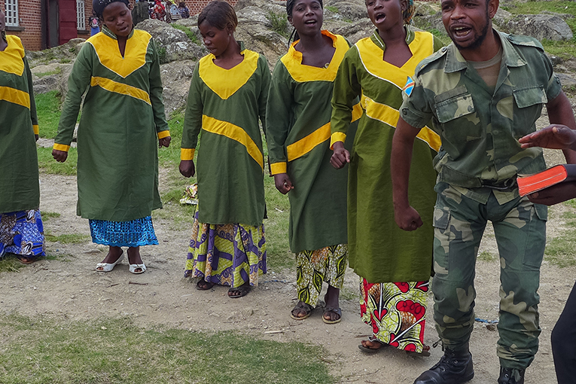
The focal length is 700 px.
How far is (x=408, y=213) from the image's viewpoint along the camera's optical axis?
11.1 ft

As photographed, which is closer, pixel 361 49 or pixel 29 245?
pixel 361 49

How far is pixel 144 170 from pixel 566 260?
140 inches

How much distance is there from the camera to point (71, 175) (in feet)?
29.9

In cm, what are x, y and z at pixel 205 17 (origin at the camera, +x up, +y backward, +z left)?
(120, -478, 57)

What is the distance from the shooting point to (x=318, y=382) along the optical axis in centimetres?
364

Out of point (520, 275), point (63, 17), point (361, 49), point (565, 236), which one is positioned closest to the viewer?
point (520, 275)

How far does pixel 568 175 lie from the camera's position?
89.8 inches

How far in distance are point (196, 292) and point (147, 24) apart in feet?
30.7

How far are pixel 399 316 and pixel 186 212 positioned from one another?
13.0 ft

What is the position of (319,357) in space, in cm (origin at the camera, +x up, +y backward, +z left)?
(-94, -398, -18)

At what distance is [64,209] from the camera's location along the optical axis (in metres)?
7.51

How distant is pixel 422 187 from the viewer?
374cm

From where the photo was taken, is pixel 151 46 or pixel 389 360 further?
pixel 151 46

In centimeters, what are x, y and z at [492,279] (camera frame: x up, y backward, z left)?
(-69, -544, -160)

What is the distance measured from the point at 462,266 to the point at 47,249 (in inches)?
161

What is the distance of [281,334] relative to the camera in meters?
4.32

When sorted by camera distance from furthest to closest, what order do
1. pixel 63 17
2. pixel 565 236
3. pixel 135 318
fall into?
pixel 63 17 → pixel 565 236 → pixel 135 318

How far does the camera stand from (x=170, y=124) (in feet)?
37.4

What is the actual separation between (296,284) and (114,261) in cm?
151

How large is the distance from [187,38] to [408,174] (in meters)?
10.5

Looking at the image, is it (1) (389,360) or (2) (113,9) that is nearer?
(1) (389,360)

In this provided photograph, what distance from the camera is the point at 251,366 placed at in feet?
12.5
